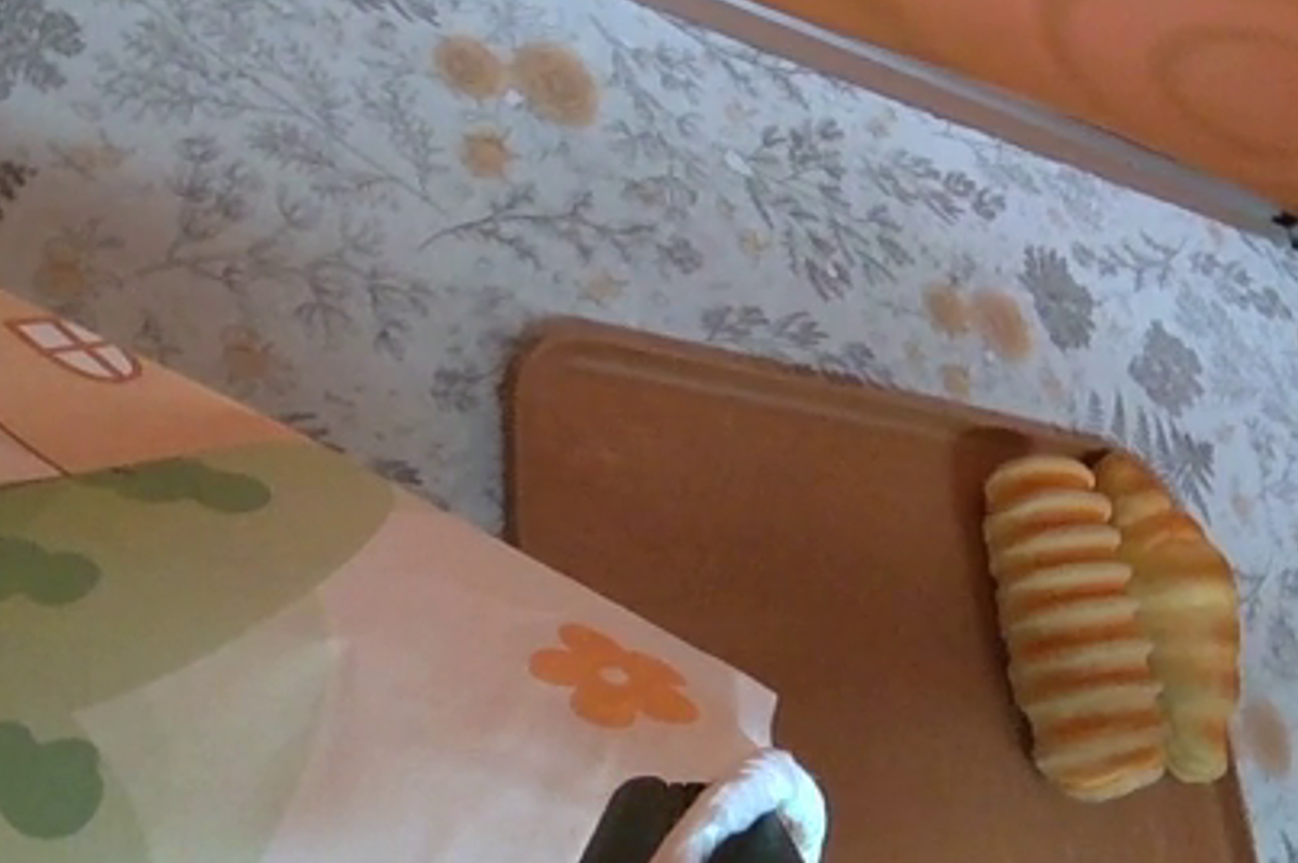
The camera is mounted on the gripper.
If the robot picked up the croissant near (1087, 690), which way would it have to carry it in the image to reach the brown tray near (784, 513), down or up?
Up
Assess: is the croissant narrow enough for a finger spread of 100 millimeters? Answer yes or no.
Yes
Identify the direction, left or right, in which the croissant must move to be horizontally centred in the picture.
Left
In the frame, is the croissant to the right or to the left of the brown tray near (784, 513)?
Right
